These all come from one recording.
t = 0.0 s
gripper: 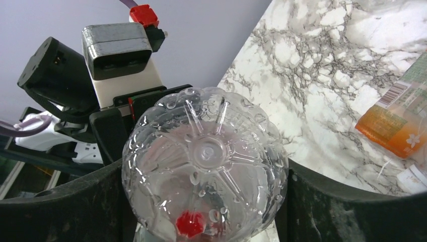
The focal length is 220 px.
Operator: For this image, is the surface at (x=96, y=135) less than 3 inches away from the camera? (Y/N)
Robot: N
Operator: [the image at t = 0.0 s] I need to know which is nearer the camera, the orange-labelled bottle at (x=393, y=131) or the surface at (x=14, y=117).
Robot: the orange-labelled bottle at (x=393, y=131)
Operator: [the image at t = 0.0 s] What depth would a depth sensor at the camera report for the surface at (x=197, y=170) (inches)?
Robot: 3.5 inches
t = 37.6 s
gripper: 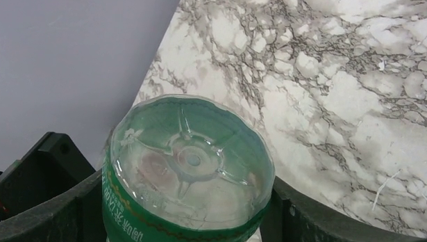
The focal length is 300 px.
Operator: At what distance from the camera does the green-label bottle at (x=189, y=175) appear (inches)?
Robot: 3.9 inches
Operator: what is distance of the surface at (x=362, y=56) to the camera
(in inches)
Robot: 12.3 inches
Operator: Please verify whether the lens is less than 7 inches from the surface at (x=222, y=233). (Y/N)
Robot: Y
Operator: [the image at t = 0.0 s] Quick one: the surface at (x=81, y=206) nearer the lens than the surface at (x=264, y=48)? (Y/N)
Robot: Y
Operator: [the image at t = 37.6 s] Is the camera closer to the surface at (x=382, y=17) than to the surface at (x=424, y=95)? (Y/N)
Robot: N
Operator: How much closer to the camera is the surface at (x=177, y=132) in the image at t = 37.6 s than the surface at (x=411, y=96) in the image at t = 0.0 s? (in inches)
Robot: 4.8 inches
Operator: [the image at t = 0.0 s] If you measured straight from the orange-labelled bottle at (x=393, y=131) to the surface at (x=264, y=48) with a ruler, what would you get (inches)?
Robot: 16.5 inches
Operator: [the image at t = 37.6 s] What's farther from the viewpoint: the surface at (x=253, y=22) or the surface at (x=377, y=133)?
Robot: the surface at (x=253, y=22)
